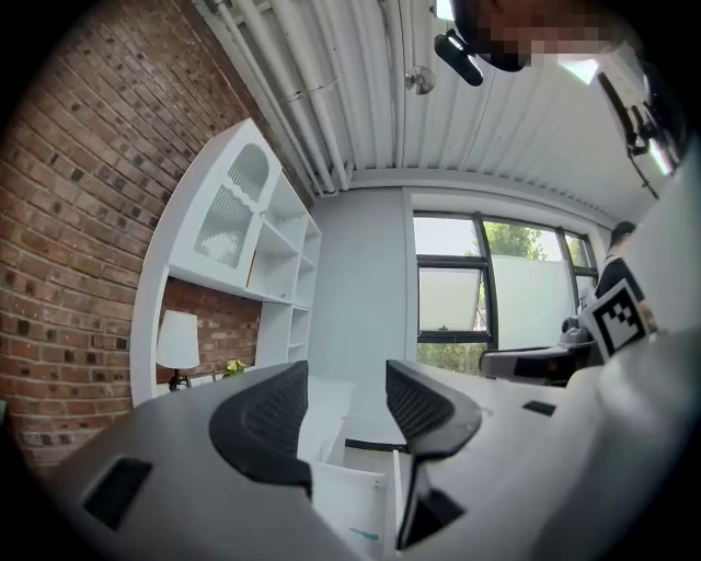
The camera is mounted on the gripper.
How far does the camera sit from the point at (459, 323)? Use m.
1.688 meters
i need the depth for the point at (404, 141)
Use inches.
56.2 inches
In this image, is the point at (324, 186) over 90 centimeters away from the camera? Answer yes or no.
Yes
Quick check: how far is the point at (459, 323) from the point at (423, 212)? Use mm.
1489 millimeters
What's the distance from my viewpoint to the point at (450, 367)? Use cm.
151.0 centimeters
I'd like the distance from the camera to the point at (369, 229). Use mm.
1703 millimeters
